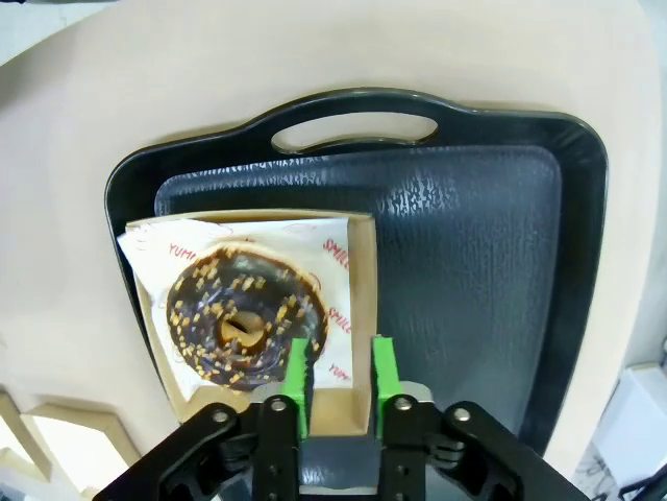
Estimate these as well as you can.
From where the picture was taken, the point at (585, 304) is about 204 mm away.
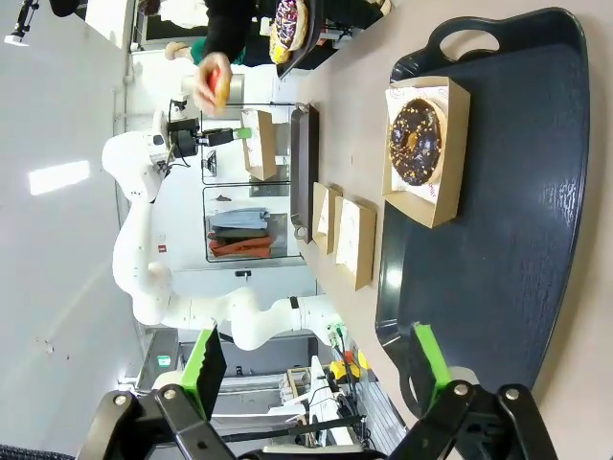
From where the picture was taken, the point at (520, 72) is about 221 mm away.
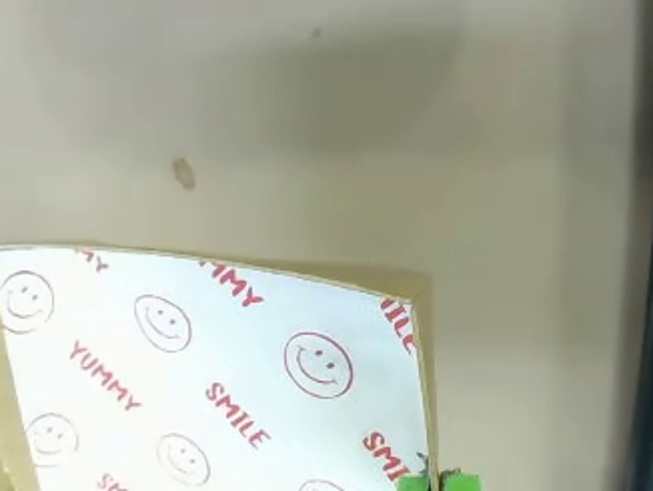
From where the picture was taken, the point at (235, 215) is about 358 mm away.
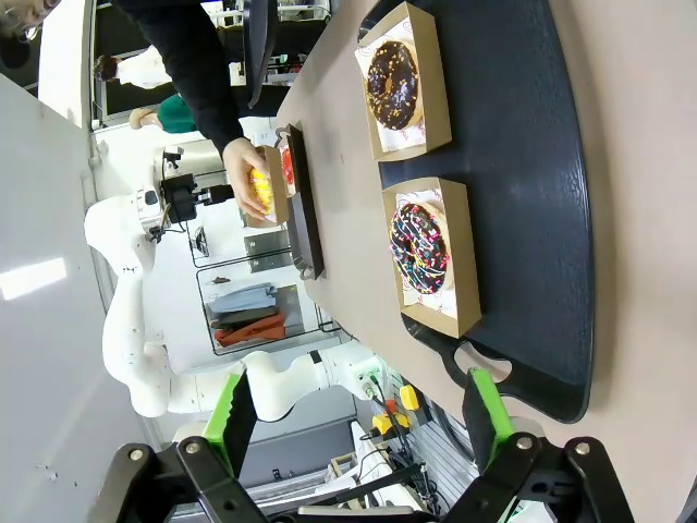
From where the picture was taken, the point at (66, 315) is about 2681 mm away.
